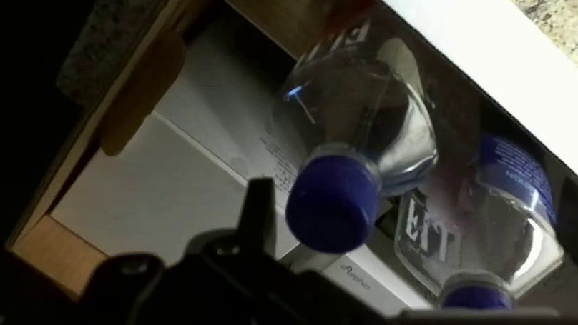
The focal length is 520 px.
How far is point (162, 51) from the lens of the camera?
291 millimetres

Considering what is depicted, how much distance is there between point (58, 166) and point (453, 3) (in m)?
0.249

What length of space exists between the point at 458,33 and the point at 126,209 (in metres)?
0.257

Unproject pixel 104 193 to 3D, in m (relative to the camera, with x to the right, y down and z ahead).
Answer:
(-0.129, 0.021, 0.378)

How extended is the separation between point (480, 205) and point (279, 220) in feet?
0.508

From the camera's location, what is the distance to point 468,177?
23.4cm

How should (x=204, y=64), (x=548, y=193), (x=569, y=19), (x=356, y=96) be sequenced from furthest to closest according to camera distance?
(x=569, y=19)
(x=204, y=64)
(x=548, y=193)
(x=356, y=96)

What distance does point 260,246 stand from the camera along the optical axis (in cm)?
12.5

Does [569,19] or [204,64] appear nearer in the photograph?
[204,64]

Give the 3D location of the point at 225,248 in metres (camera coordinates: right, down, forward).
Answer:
(-0.014, 0.019, 0.116)

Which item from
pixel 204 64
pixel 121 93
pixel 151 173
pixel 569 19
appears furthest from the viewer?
pixel 569 19

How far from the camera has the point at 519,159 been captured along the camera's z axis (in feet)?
0.801

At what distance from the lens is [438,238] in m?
0.235

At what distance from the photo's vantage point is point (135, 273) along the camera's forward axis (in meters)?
0.107

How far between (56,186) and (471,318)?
0.332 meters

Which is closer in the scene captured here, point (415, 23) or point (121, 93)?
point (415, 23)

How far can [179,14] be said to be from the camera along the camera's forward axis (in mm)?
293

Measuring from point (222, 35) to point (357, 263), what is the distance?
206mm

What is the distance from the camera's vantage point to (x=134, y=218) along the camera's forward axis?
1.271ft

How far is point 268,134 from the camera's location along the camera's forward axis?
1.252 feet

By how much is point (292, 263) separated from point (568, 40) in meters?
0.314

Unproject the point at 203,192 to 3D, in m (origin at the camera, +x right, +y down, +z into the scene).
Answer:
(-0.057, 0.020, 0.355)

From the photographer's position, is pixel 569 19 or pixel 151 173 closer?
pixel 151 173
